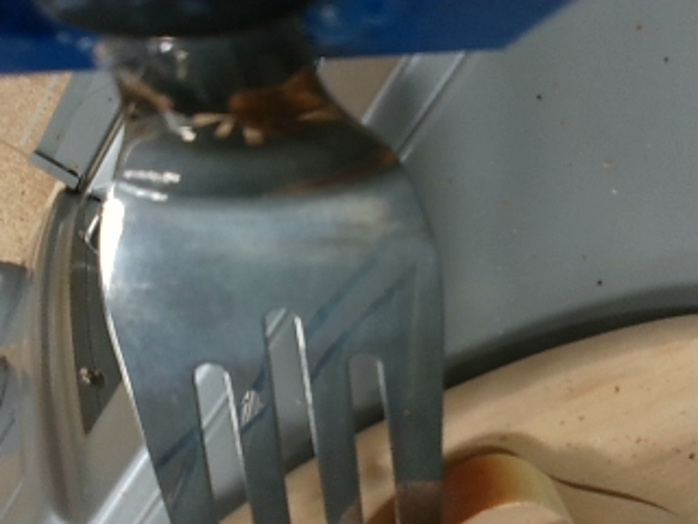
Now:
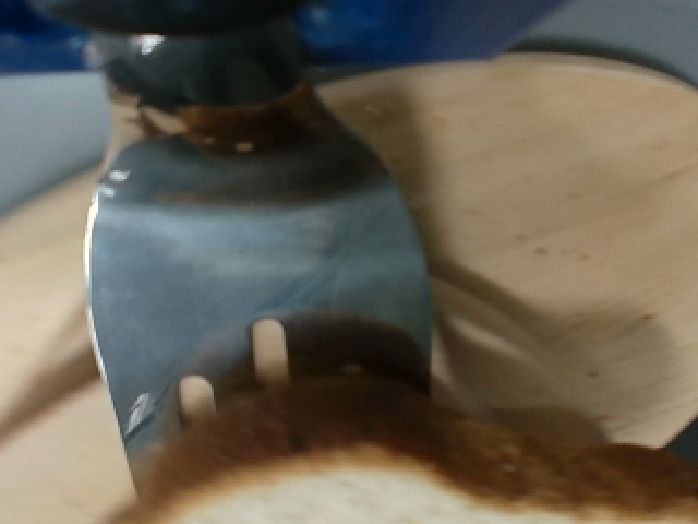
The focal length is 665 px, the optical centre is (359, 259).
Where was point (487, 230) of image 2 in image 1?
[653, 452]
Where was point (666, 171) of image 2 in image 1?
out of view
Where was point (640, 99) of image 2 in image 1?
out of view
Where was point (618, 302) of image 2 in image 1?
out of view
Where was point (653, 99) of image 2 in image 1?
out of view
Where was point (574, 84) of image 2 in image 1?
out of view
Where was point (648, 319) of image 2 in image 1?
out of view
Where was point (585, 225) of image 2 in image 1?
out of view
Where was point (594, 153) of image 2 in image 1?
out of view
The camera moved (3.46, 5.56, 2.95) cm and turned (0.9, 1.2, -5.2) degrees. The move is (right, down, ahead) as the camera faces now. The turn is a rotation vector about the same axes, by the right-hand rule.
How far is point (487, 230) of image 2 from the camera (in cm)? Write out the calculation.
Same point in image 1: (653, 452)
Lens distortion: small
With the camera's turn undone = (653, 452) rotated by (-0.9, -1.2, 5.2) degrees = (619, 487)
Disparity in y = 487 - 230 = 257 px
Pixels from centre = 487 - 259 = 228 px
Depth = (focal length × move down - pixels from centre × move ahead) / disparity = (665 × 5.56 - 228 × 2.95) / 257 = (3697.4 - 672.6) / 257 = 3024.8 / 257 = 11.8 cm
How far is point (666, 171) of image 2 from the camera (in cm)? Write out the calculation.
Same point in image 1: out of view, so can't triangulate
Depth ≈ 12.0 cm
